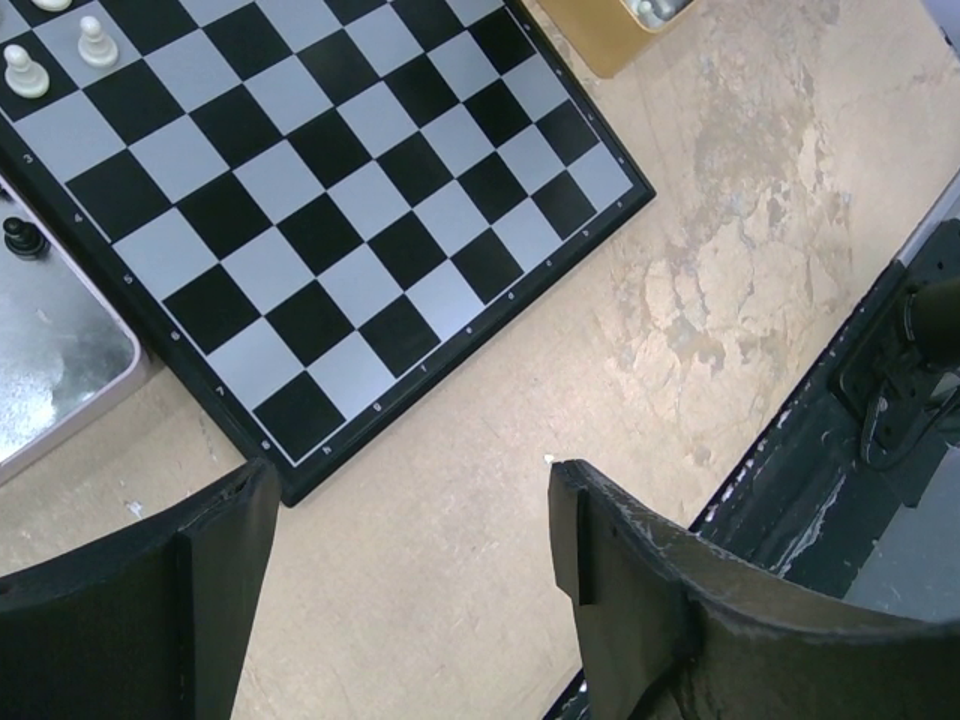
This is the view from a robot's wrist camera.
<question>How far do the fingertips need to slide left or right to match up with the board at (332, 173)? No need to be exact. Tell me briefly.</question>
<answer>About 5 cm left.</answer>
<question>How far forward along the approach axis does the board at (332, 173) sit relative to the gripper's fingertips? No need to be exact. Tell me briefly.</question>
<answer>Around 21 cm to go.</answer>
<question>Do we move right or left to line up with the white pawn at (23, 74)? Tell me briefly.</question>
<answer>Hmm, left.</answer>
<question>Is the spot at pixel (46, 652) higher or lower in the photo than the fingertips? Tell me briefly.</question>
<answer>In the photo, the spot at pixel (46, 652) appears lower than the fingertips.</answer>
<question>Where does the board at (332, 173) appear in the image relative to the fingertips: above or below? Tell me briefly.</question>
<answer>The board at (332, 173) appears above the fingertips in the image.</answer>
